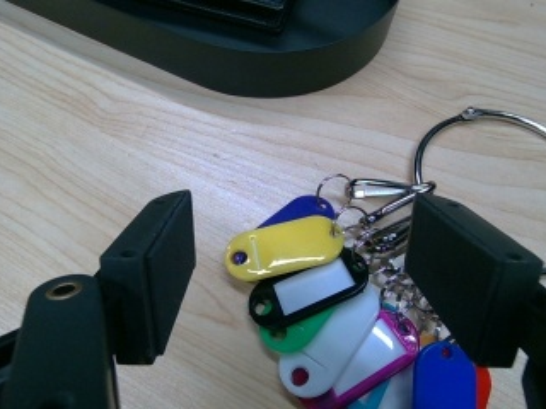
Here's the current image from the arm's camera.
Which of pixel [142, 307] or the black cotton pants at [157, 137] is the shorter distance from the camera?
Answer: can't see any black cotton pants
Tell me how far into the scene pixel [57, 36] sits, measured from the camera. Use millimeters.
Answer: 207
